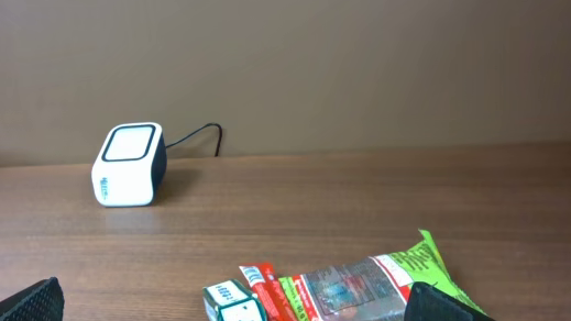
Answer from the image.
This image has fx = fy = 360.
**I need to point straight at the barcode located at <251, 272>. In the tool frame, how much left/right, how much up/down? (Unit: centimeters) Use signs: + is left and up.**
[-1.5, -15.8]

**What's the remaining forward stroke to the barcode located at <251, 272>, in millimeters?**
192

